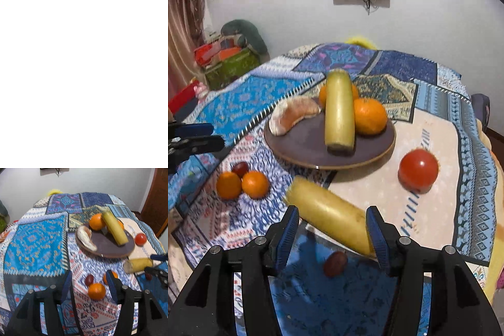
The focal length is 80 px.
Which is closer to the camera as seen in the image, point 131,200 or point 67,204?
point 67,204

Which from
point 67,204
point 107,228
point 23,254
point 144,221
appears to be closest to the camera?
point 23,254

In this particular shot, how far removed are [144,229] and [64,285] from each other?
0.413 metres

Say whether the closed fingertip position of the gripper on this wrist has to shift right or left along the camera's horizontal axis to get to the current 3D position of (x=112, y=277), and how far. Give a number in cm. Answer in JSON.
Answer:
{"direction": "right", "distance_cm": 2.6}

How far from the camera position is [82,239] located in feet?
0.660

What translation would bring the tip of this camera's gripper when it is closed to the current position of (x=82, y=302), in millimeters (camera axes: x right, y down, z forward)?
(-15, 72, 11)

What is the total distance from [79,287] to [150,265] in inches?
8.15

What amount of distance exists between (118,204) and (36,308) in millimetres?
601

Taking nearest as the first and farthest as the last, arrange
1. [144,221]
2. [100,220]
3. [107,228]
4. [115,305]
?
[115,305]
[100,220]
[107,228]
[144,221]

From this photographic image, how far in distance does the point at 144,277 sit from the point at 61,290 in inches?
8.81

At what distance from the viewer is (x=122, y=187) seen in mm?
1031

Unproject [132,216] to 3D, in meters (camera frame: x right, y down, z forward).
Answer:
(0.301, -0.226, 0.395)

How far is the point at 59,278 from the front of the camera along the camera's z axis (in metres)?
0.171

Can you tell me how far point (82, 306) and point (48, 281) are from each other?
3.80 inches

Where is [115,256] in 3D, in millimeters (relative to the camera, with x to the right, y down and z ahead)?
(73, 11, 174)

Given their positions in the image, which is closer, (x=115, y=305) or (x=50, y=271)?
(x=115, y=305)

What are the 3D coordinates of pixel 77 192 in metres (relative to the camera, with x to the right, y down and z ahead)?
(-0.117, -0.937, 1.007)

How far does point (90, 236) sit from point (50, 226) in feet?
0.554

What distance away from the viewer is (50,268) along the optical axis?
7.53 inches

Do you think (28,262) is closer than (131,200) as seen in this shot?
Yes

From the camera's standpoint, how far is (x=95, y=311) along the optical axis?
0.131 meters

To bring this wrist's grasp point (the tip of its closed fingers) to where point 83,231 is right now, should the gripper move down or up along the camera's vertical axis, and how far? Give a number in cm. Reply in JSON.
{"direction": "up", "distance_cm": 9.0}

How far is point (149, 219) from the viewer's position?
4.566ft

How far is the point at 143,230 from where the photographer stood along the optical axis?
0.958 feet

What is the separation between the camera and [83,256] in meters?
0.210

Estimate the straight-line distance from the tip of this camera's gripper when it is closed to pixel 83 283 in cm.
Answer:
5.6

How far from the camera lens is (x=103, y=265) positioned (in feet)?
0.647
